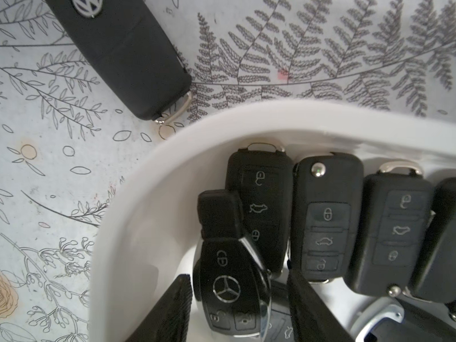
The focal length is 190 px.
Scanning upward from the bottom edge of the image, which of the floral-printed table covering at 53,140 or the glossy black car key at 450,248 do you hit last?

the floral-printed table covering

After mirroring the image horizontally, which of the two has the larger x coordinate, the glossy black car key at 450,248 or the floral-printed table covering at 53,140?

the floral-printed table covering

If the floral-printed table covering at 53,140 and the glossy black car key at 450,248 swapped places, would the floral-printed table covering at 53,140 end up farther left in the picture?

no

